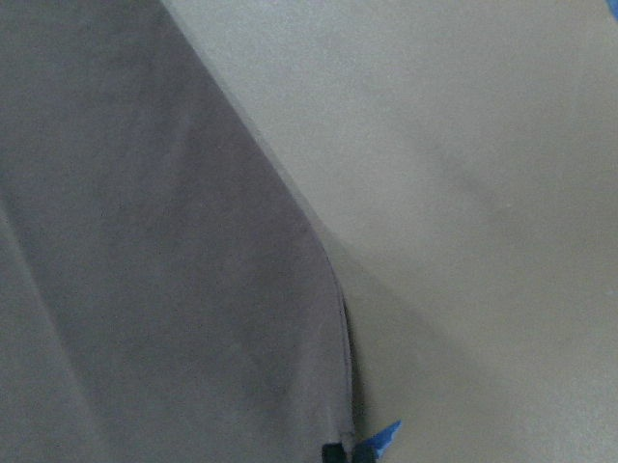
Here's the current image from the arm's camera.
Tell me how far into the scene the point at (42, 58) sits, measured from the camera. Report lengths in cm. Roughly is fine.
Roughly 23 centimetres
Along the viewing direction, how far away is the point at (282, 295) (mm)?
Roughly 200 millimetres
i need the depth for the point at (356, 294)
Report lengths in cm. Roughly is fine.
Roughly 20 centimetres
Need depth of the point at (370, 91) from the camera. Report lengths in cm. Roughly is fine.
Roughly 20 centimetres
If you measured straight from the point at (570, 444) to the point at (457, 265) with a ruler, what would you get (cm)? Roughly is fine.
Roughly 8 centimetres
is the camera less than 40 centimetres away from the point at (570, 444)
Yes
